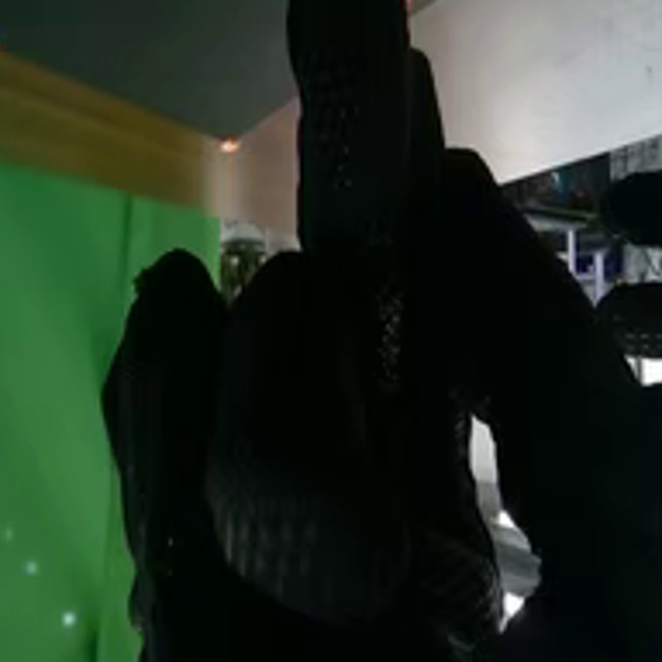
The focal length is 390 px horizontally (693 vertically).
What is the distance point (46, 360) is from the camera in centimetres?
101.0

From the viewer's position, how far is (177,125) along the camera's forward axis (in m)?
0.248

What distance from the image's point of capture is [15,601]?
0.941 m

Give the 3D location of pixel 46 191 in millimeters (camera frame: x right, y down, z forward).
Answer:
(-777, -214, 1018)

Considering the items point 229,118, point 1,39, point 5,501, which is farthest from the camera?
point 5,501

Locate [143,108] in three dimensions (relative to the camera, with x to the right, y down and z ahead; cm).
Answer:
(-11.3, -7.5, 22.7)

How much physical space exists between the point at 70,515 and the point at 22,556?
12.2 cm

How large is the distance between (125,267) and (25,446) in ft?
1.289

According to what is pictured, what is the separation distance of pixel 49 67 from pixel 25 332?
1.016 m

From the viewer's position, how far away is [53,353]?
102.4 cm

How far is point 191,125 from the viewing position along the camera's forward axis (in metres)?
0.246

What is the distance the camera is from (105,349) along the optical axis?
45.00 inches

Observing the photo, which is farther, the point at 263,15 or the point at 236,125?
the point at 236,125

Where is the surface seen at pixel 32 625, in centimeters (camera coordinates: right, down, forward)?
(-77.4, 43.0, 97.0)

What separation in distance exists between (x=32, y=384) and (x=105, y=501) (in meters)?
0.284

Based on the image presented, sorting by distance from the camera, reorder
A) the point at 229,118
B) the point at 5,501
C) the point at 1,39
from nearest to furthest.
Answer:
1. the point at 1,39
2. the point at 229,118
3. the point at 5,501

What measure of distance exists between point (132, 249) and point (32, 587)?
1.936 feet

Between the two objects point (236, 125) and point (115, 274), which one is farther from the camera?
point (115, 274)

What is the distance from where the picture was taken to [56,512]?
1029mm

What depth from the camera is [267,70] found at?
210 mm

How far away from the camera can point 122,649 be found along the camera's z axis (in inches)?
45.51

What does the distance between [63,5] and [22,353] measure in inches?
41.68
